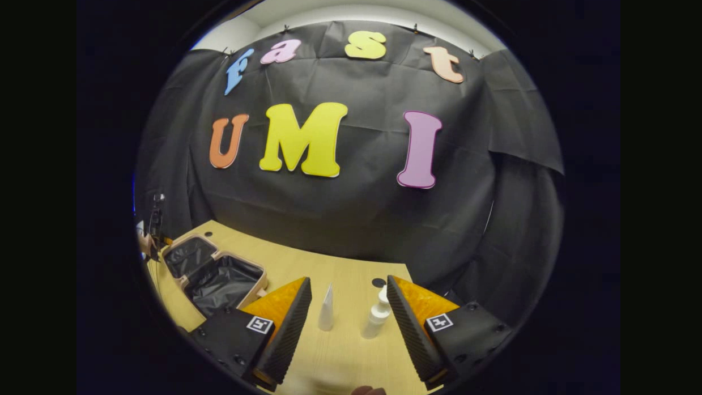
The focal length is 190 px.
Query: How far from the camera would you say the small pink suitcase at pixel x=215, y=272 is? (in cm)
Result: Around 43.9 cm.
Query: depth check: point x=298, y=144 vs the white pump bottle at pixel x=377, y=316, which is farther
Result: Point x=298, y=144.
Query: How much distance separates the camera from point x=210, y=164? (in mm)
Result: Around 735 mm.
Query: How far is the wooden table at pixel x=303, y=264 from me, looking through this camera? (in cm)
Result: Around 68.1 cm.
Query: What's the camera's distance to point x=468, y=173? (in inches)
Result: Around 25.1 in.
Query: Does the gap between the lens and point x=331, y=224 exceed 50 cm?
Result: Yep.
